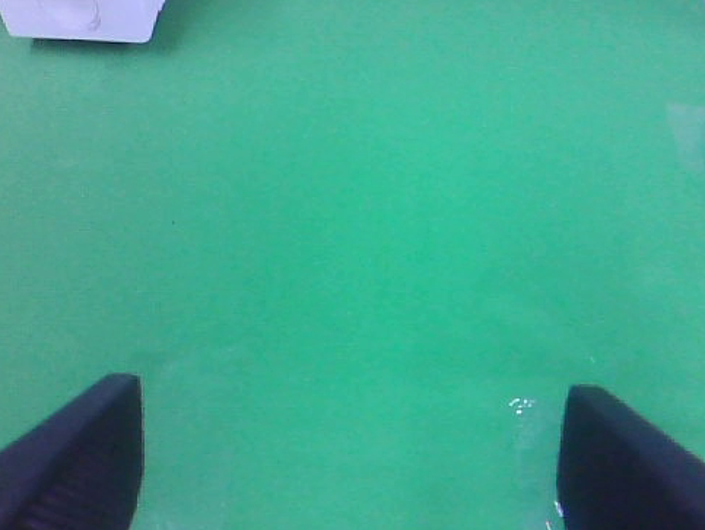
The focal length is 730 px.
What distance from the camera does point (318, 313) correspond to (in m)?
0.405

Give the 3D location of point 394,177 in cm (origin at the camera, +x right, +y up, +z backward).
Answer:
(2.6, 5.5, -45.3)

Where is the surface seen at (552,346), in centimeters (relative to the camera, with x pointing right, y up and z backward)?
(10.9, -4.5, -40.1)

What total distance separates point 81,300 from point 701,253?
0.358 meters

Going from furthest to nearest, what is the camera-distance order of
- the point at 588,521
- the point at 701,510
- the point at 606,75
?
1. the point at 606,75
2. the point at 588,521
3. the point at 701,510

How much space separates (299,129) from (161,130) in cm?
8.7

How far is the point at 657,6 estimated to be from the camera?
0.542 m

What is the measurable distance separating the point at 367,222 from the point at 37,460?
353 millimetres

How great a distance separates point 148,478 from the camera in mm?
95

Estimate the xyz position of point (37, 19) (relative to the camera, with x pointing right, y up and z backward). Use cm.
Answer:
(-19.7, 15.4, -45.9)

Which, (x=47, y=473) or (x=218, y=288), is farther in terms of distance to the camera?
(x=218, y=288)

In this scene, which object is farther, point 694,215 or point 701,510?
point 694,215

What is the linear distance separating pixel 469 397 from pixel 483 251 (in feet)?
0.298

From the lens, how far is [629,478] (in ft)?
0.299

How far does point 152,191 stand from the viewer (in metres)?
0.439

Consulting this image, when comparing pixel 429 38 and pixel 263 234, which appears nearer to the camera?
pixel 263 234

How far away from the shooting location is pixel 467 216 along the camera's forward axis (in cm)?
44.1

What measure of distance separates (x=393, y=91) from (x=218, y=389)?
23.2 cm

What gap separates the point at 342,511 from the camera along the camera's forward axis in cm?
35.4

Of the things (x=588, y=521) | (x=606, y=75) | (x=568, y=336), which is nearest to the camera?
(x=588, y=521)

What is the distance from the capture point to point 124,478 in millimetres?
88

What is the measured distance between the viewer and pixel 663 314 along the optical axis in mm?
414

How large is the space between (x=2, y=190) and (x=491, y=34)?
34.0 centimetres
